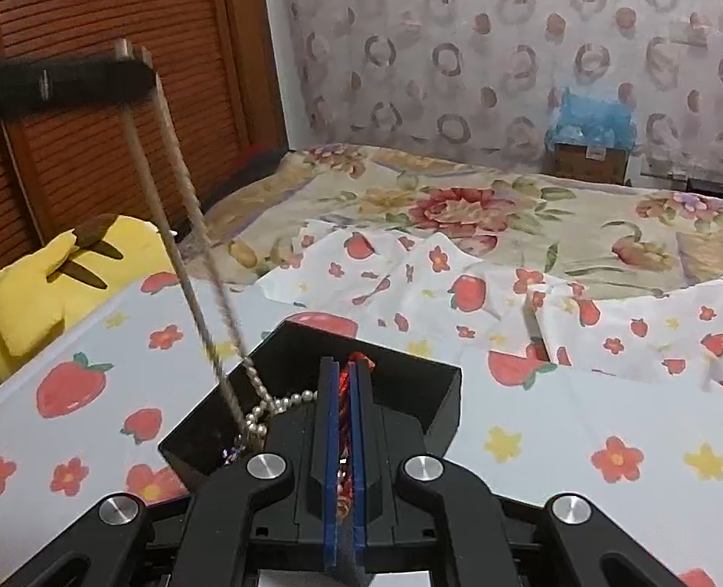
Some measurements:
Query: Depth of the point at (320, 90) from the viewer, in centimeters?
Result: ~220.5 cm.
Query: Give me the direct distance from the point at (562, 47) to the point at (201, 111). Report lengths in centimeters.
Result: ~144.7 cm.
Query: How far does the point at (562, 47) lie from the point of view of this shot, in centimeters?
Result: ~162.3 cm.
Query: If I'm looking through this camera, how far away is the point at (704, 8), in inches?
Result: ~47.8 in.
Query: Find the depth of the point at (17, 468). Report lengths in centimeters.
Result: ~28.6 cm.
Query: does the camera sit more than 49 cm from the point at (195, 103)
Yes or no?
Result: Yes.
